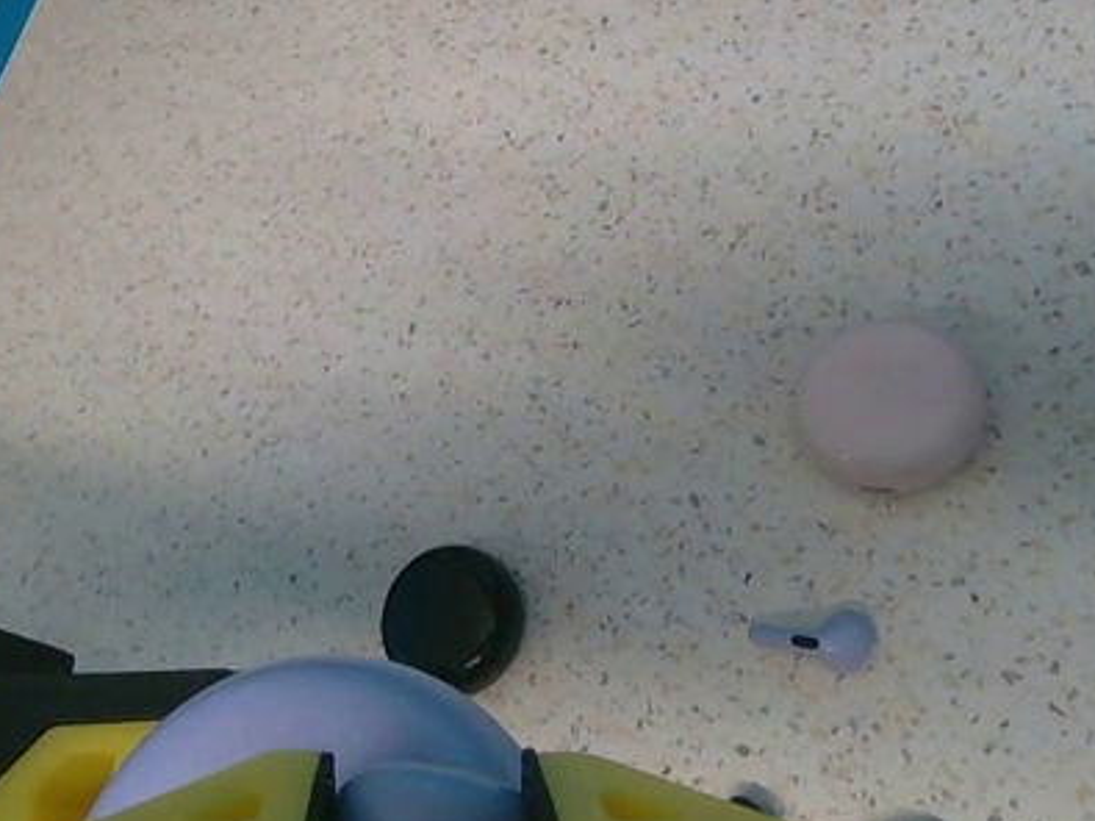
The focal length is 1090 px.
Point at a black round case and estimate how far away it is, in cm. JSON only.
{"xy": [453, 617], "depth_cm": 34.3}
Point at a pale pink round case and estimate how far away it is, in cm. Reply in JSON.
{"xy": [891, 403], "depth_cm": 29.1}
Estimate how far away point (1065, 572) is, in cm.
27.2
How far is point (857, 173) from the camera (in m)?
0.342
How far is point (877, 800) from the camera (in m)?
0.277
